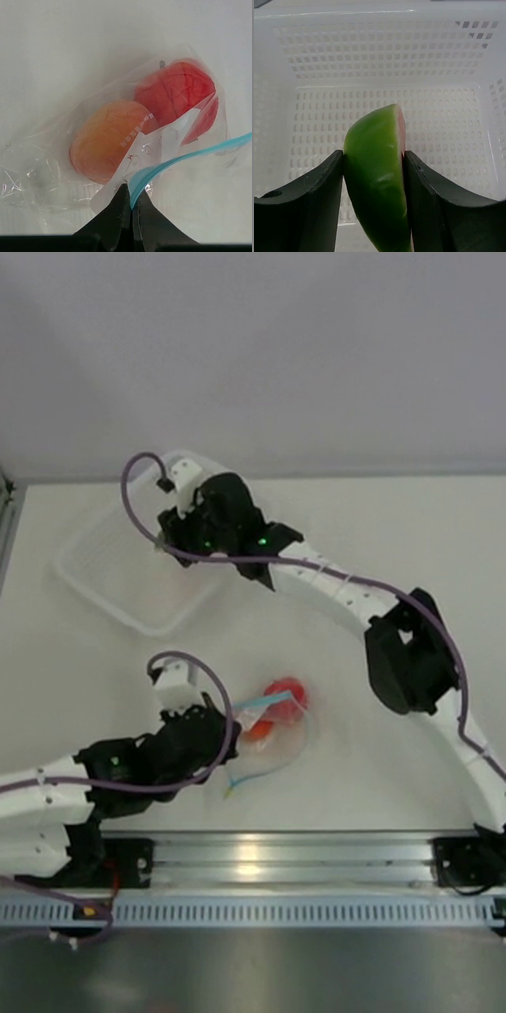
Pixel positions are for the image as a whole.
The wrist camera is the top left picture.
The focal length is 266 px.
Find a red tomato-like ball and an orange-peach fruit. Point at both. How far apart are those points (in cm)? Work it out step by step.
Red tomato-like ball: pixel (175, 93), depth ≈ 20.1 cm
Orange-peach fruit: pixel (107, 139), depth ≈ 18.2 cm
Gap in the image plane ≈ 6.2 cm
Depth gap = 20.1 - 18.2 = 1.9 cm
Straight-line distance = sqrt(gap in the image plane^2 + depth gap^2) = sqrt(6.2^2 + 1.9^2) = 6.5 cm
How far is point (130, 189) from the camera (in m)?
0.133
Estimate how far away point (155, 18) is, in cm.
25.6
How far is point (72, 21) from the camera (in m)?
0.216
